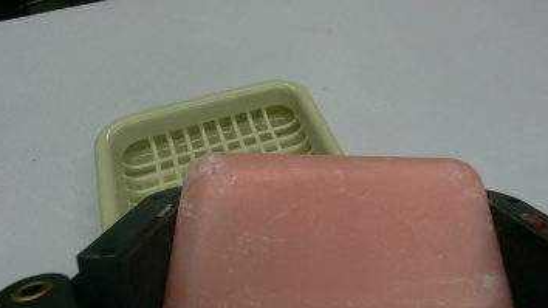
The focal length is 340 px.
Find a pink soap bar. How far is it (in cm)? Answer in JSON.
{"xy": [336, 270], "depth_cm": 6.3}
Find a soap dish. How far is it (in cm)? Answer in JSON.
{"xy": [260, 118], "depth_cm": 21.2}
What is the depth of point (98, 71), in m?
0.25
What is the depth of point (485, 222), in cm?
7.0
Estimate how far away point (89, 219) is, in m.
0.19
